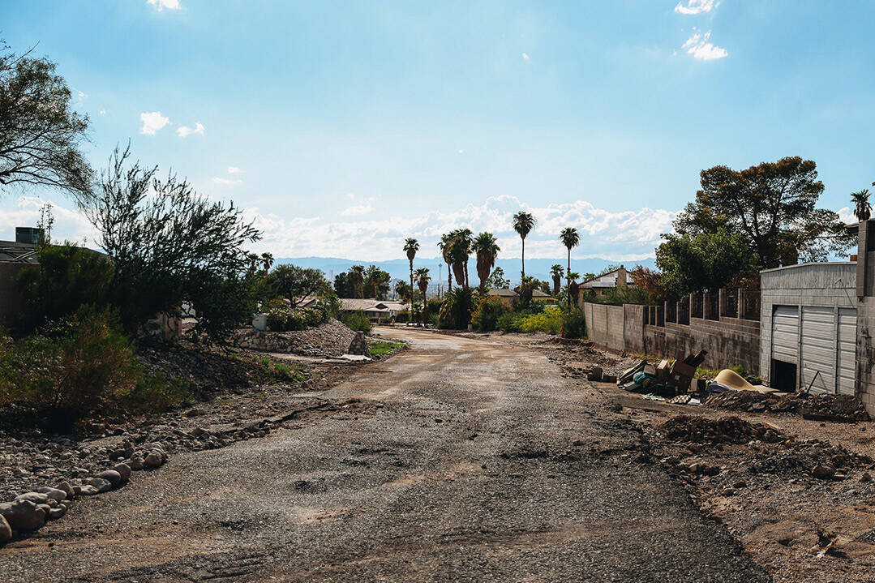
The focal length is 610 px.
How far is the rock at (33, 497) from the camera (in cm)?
666.8
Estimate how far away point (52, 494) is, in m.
7.039
